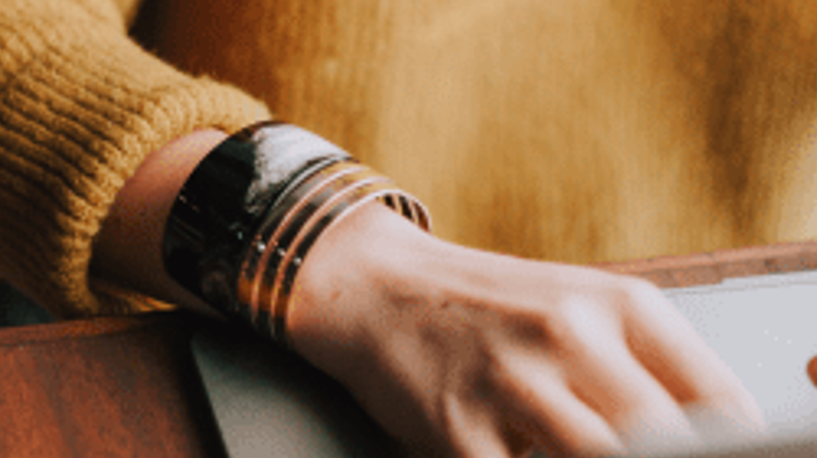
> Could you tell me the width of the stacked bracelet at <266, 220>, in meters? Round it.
About 0.05 m.
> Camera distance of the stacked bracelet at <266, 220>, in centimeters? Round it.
About 63 cm.
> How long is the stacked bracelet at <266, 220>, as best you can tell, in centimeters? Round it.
About 8 cm.
